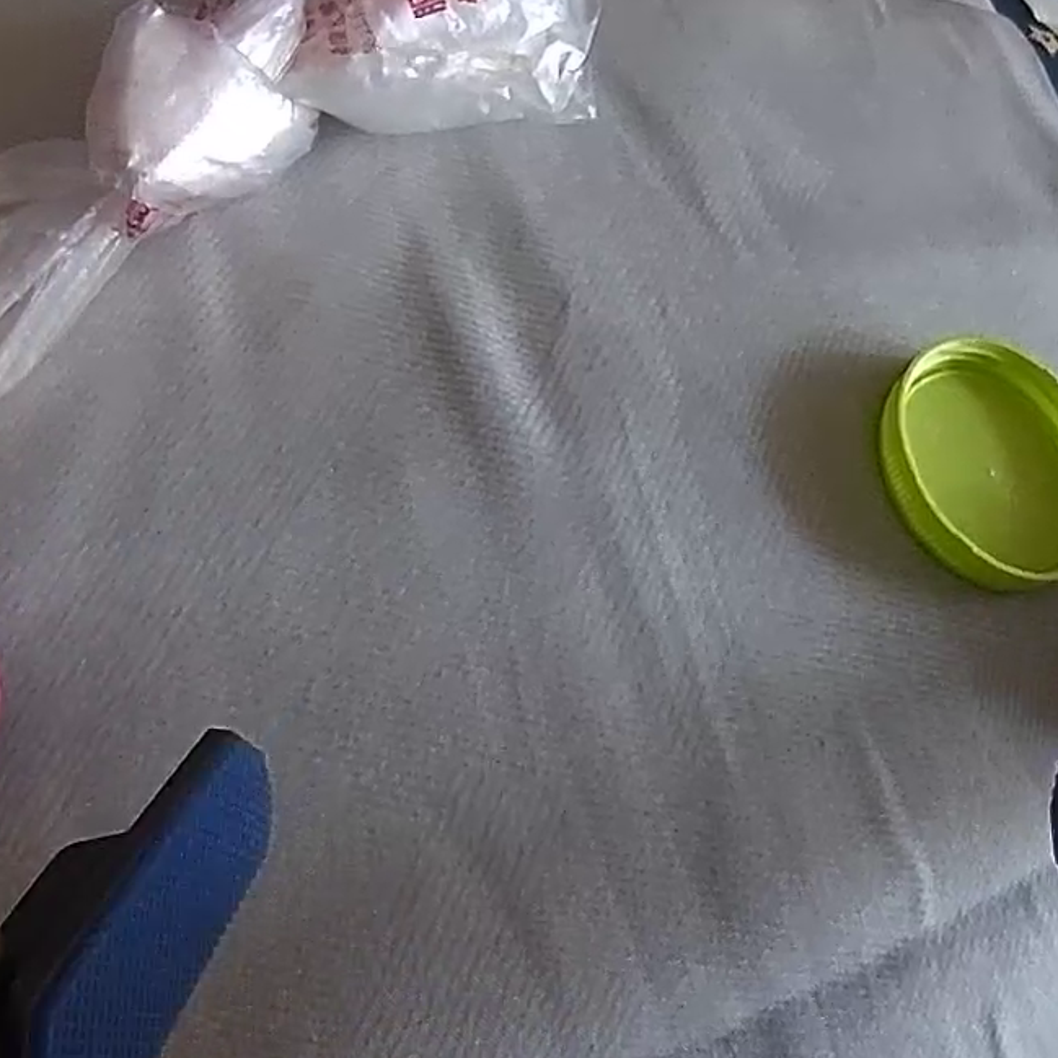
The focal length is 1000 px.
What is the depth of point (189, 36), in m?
0.144
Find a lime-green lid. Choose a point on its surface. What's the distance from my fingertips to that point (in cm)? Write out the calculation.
Where the fingertips would meet: at (651, 733), depth ≈ 13.1 cm
Lime-green lid: at (995, 470), depth ≈ 20.6 cm
Forward = object depth - fingertip depth = 20.6 - 13.1 = 7.5 cm
Right of the fingertips ≈ 7.3 cm
Down from the fingertips ≈ -3.5 cm
Distance = sqrt(forward^2 + right^2 + down^2) = sqrt(7.5^2 + 7.3^2 + (-3.5)^2) = 11.0 cm
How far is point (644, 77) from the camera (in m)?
0.226
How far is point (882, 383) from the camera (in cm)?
20.6
